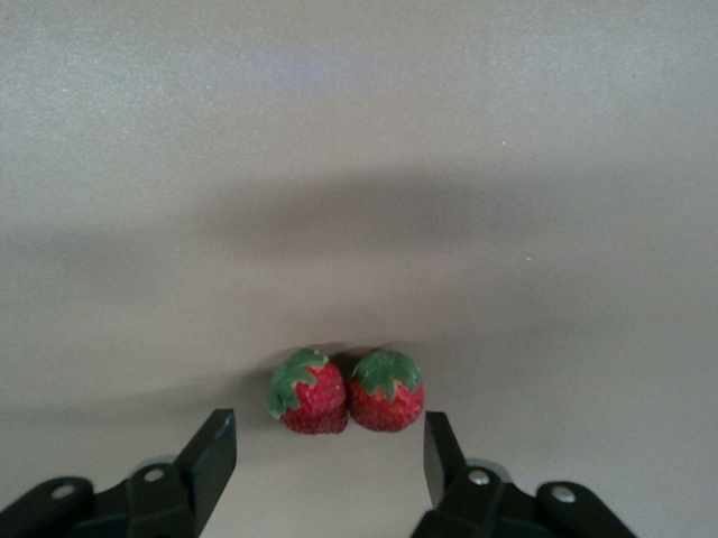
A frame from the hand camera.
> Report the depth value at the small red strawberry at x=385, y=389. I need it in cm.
Its depth is about 16.5 centimeters.
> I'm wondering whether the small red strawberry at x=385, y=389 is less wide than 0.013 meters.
no
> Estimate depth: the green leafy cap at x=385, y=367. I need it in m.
The depth is 0.169 meters.
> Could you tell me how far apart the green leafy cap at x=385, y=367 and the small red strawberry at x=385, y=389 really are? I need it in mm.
roughly 9 millimeters
